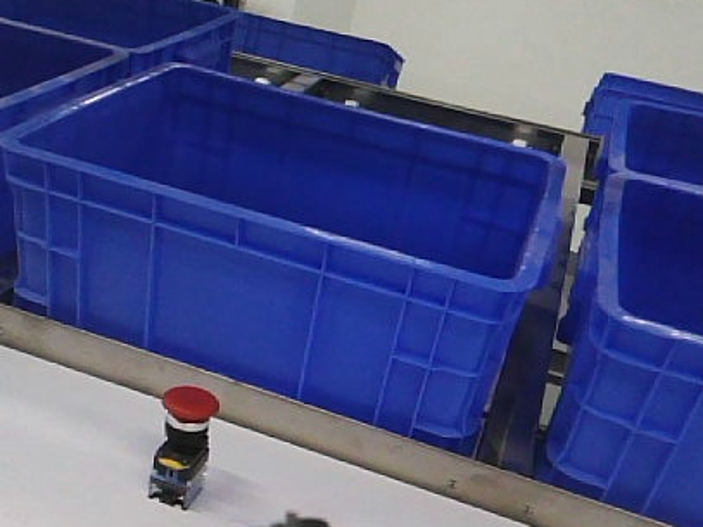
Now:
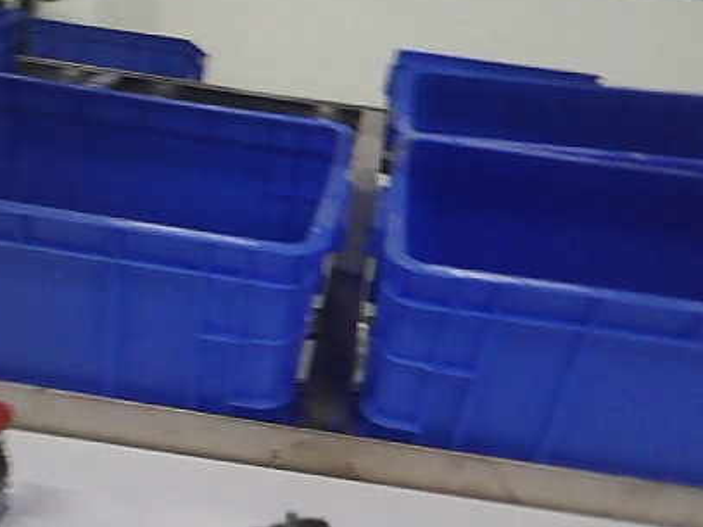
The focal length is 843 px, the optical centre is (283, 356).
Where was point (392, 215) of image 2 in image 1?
[605, 260]
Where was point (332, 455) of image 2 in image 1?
[509, 492]
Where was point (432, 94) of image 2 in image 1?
[647, 129]
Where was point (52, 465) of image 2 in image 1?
[238, 457]
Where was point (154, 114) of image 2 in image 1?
[368, 129]
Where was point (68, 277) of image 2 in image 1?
[279, 283]
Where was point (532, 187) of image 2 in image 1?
out of view
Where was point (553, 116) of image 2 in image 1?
out of view
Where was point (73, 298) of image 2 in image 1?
[280, 303]
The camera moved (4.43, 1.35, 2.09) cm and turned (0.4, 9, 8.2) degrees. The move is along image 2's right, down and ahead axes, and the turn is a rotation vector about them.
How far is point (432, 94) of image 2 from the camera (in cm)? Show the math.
Same point in image 1: (647, 129)
Lens distortion: small
Without the rotation = (647, 129) rotated by (-0.4, -9, -8.2) degrees = (466, 108)
Disparity in x = 466 - 432 = 34 px
Pixels from centre = 466 - 283 = 183 px
Depth = (focal length × move right - pixels from centre × move ahead) / disparity = (843 × 4.43 - 183 × 2.09) / 34 = (3734.49 - 382.47) / 34 = 3352.02 / 34 = 98.6 cm
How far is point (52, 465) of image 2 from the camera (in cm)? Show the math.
Same point in image 1: (238, 457)
Lens distortion: small
Without the rotation = (238, 457) rotated by (-0.4, -9, -8.2) degrees = (119, 480)
Disparity in x = 119 - 52 = 67 px
Pixels from centre = 119 - 283 = -164 px
Depth = (focal length × move right - pixels from centre × move ahead) / disparity = (843 × 4.43 - (-164) × 2.09) / 67 = (3734.49 - (-342.76)) / 67 = 4077.25 / 67 = 60.9 cm
